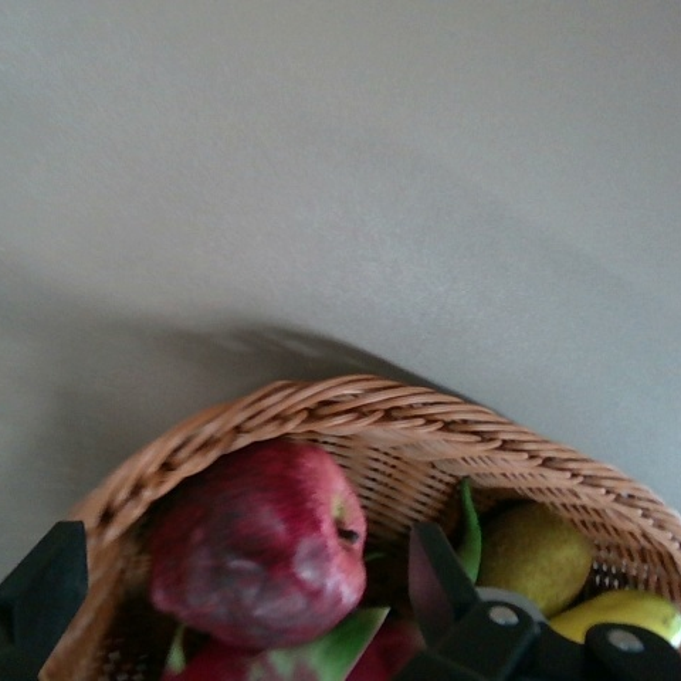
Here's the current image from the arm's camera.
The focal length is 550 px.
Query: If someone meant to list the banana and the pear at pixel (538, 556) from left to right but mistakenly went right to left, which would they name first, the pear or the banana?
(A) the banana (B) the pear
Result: A
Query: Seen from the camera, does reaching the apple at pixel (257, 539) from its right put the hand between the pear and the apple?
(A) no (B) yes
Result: B
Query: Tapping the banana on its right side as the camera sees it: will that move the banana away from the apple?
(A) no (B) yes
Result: A
